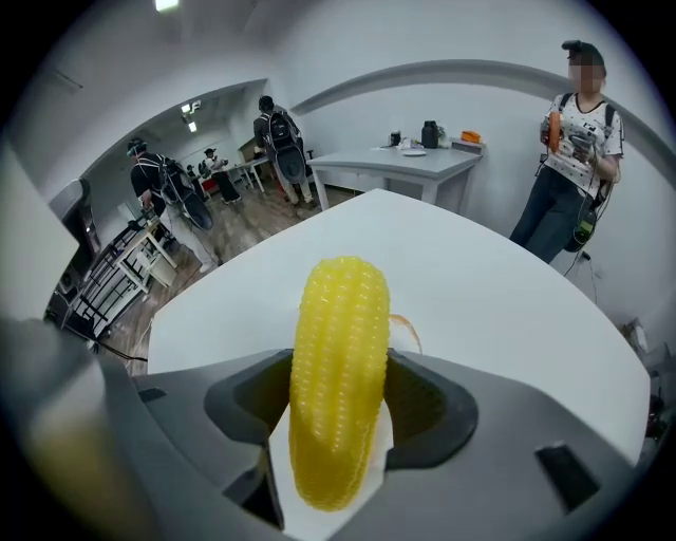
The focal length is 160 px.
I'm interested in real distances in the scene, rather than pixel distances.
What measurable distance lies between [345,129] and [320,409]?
252.9cm

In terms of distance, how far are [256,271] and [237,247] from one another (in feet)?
6.504

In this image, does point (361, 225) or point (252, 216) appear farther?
point (252, 216)

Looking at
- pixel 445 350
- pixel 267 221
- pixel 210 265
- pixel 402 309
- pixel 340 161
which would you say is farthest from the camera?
pixel 267 221

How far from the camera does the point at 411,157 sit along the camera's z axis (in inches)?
29.66

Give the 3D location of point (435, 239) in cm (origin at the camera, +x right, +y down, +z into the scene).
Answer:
(16.6, -5.3, 25.0)

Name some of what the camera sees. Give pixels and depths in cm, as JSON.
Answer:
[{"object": "corn cob", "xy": [338, 359], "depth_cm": 7.1}]

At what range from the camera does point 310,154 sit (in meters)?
2.171

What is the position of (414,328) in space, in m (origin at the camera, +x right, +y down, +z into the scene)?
(0.083, 0.064, 0.161)

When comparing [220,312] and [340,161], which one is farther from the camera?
[340,161]

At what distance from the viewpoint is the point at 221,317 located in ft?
0.681

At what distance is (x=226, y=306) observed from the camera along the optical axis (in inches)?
8.65

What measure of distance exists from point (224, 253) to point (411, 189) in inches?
96.58

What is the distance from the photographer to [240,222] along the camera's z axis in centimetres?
238.7

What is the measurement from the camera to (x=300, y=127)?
2.217 meters

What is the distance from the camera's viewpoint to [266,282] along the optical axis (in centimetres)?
24.1

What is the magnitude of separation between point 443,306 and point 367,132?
7.167 feet

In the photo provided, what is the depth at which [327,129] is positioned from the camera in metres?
1.897
